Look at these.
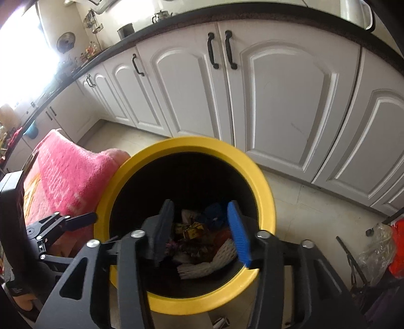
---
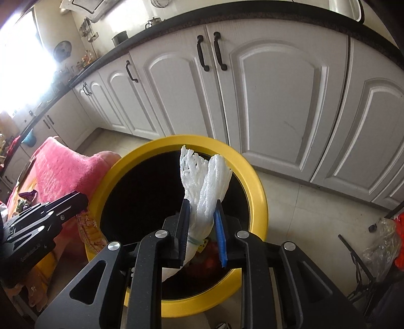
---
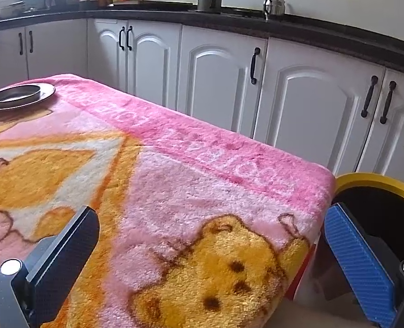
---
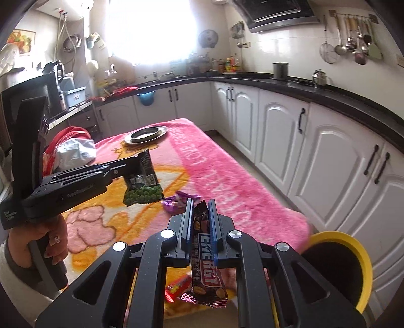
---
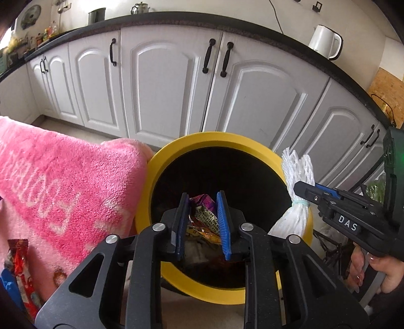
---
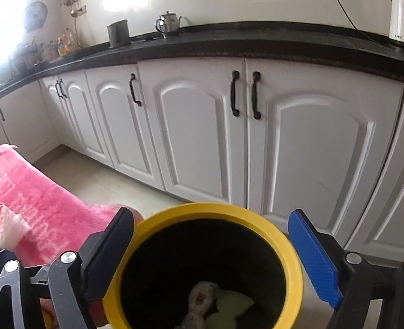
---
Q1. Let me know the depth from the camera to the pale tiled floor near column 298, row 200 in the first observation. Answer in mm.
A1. Close to 607 millimetres.

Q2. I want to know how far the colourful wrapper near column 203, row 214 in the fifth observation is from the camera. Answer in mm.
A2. Roughly 114 millimetres.

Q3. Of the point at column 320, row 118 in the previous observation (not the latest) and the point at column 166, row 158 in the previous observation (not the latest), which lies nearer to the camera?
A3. That would be the point at column 166, row 158 in the previous observation (not the latest).

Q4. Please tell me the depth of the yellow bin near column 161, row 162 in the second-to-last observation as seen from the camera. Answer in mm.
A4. Somewhere near 220 millimetres.

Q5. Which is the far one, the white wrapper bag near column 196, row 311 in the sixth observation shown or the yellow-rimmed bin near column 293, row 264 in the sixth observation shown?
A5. The white wrapper bag is further away.

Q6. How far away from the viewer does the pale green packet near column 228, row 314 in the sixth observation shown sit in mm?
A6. 401 millimetres, roughly.

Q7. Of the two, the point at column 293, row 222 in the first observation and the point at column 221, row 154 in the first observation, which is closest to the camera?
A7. The point at column 221, row 154 in the first observation is the nearer one.

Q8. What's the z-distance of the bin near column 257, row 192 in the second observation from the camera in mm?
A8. Estimated at 171 millimetres.

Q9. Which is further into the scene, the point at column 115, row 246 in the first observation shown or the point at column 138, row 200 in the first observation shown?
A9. The point at column 138, row 200 in the first observation shown, it's more distant.

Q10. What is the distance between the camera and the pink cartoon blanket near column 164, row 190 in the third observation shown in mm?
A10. Around 332 millimetres.

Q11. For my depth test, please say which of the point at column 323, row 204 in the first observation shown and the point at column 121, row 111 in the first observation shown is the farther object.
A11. The point at column 121, row 111 in the first observation shown is farther.

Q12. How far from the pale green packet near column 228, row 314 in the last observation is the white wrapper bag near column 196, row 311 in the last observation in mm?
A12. Around 70 millimetres.

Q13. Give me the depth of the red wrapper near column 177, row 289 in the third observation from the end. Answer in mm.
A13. I'd say 163 millimetres.

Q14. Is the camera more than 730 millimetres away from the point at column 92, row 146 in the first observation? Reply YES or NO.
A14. YES

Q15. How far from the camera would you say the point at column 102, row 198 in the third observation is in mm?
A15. It's about 306 millimetres away.

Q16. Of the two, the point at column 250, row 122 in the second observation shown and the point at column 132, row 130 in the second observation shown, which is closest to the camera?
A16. I'd say the point at column 250, row 122 in the second observation shown.

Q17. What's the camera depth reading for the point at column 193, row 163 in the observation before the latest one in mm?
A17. Estimated at 284 millimetres.

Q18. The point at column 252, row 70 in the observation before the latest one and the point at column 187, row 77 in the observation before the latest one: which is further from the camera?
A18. The point at column 187, row 77 in the observation before the latest one is more distant.

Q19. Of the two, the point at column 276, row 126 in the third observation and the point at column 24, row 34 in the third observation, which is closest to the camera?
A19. The point at column 276, row 126 in the third observation sits closer.

